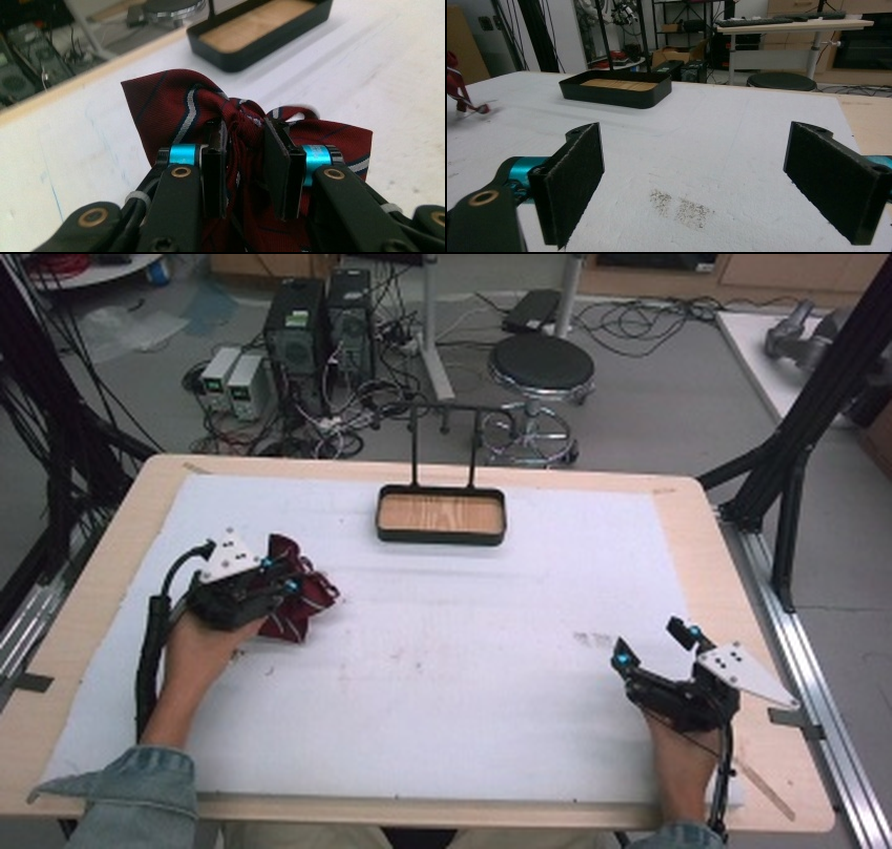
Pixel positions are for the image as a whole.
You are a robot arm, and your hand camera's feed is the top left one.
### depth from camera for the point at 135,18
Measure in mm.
2041

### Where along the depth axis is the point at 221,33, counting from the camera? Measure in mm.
320

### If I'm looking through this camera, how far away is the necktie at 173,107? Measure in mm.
109

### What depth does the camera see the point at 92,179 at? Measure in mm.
198

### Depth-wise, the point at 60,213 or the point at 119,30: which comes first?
point at 60,213

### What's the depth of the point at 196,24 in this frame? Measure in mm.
308

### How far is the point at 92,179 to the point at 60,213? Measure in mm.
33

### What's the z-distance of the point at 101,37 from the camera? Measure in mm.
1966

